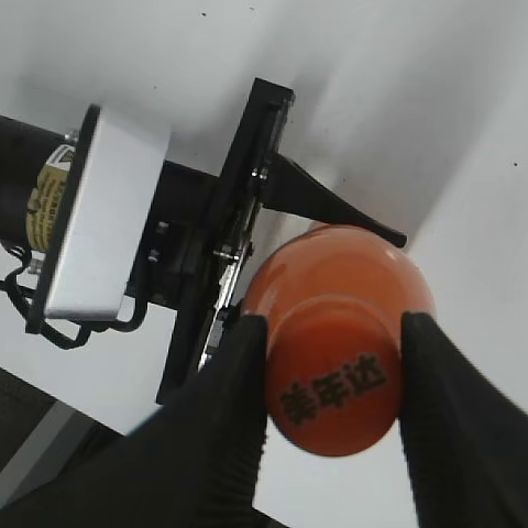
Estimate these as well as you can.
Operator: So is the label @ [44, 202] left of the fingers, or right of them?
Robot: left
Operator: How far is the bottle from the end of the gripper fingers (m)?
Robot: ~0.014 metres
Operator: Going 0.2 metres along the direction the fingers point: short of the label @ [44, 202] still? Answer yes or no.
Robot: no
